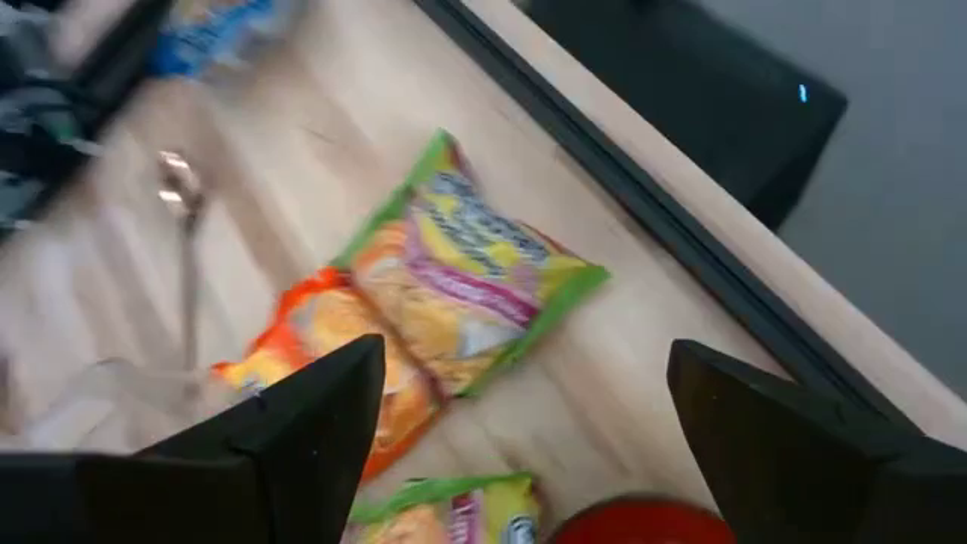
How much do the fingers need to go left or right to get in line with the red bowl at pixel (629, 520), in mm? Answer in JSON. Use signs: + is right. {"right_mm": 51}
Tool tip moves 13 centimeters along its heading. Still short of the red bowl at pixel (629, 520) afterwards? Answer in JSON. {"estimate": false}
